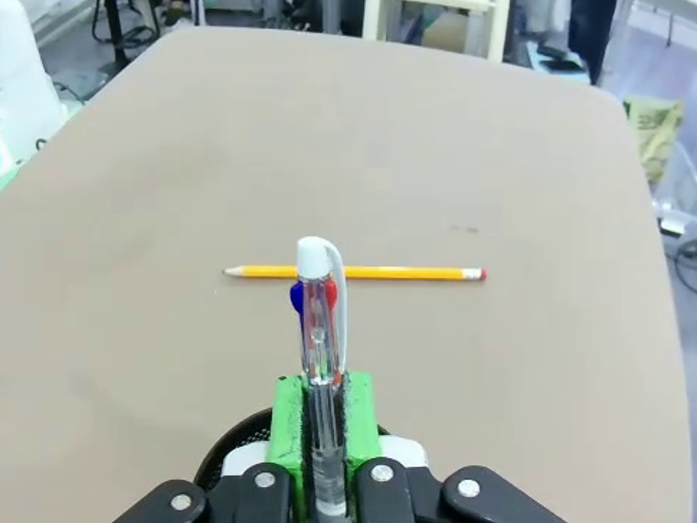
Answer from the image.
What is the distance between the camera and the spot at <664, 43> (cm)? 314.6 cm
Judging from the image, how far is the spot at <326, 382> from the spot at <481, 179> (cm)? 34.9 cm
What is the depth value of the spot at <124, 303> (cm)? 33.5 cm
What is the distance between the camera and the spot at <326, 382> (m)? 0.122 m
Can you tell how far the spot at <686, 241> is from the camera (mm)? 1641 mm
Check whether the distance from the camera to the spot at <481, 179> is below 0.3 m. Nope
